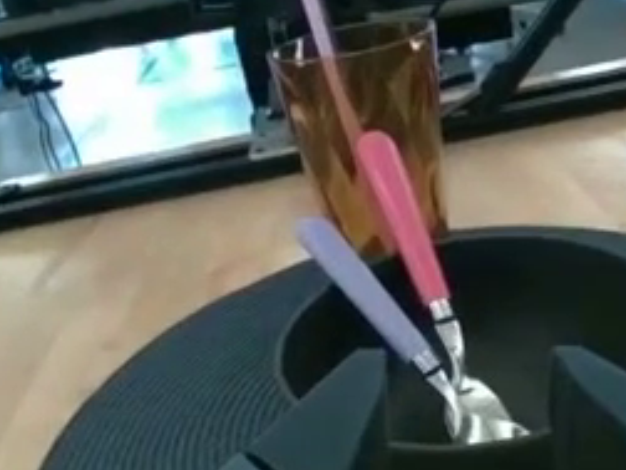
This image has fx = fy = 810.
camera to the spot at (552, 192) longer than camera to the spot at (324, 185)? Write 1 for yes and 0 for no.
1

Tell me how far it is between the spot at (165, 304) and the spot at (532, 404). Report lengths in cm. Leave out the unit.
29.5

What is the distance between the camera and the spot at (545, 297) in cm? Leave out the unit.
34.9

